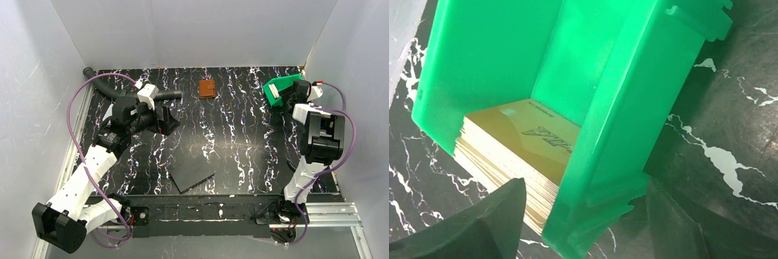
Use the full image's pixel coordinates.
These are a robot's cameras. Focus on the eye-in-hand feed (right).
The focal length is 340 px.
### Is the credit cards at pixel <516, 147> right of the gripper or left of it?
Left.

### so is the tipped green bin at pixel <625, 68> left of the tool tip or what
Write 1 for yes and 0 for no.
0

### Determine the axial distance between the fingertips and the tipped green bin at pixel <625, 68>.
0.5 inches.

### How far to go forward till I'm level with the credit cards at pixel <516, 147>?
1.4 inches.

